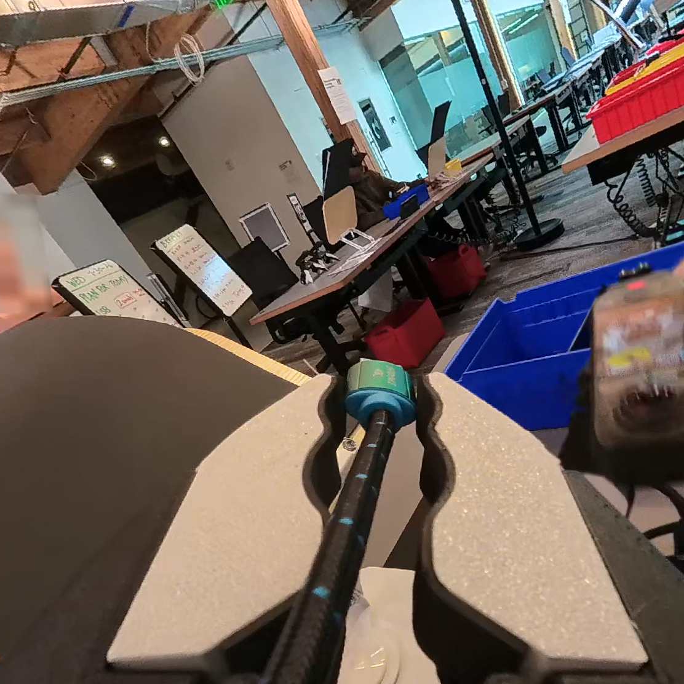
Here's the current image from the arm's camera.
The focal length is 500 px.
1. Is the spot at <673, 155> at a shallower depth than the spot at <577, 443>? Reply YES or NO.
NO.
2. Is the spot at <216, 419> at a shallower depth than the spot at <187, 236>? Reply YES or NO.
YES.
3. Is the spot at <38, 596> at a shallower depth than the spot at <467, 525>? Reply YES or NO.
NO.
